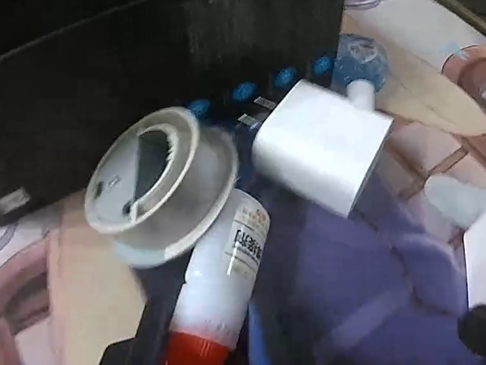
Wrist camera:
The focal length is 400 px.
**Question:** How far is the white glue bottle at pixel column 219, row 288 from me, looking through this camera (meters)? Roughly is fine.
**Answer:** 0.12 m.

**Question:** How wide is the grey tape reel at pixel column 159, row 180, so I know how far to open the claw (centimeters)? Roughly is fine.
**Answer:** 5 cm.

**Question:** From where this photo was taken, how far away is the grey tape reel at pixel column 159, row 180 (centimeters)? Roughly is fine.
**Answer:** 12 cm.

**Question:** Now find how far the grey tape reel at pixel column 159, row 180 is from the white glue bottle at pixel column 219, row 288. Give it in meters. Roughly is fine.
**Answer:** 0.04 m.

